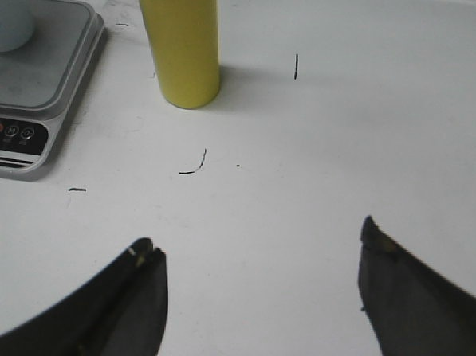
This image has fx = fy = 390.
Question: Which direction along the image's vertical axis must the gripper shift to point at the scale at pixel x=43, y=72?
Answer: up

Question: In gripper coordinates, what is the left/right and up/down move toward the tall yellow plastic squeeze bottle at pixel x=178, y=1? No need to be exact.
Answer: left 6 cm, then up 8 cm

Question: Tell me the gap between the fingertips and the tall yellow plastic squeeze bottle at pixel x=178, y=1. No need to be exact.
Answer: 24 cm

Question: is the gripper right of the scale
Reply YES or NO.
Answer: YES

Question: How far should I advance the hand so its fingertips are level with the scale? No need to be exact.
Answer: 28 cm

